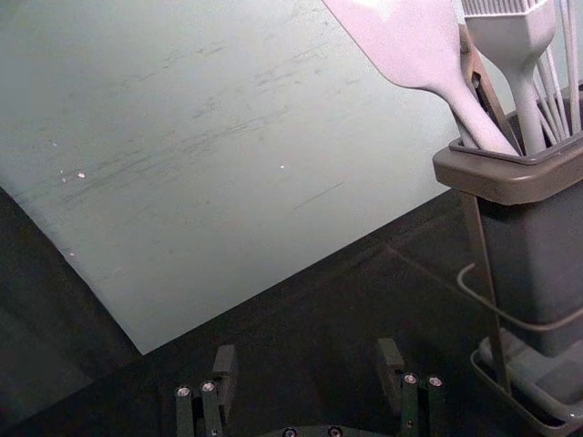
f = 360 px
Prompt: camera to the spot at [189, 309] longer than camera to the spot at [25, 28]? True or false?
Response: true

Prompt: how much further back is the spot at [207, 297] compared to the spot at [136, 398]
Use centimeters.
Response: about 38.1 cm

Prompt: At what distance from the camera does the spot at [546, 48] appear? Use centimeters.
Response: about 14.8 cm

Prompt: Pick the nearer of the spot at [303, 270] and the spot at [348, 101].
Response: the spot at [303, 270]

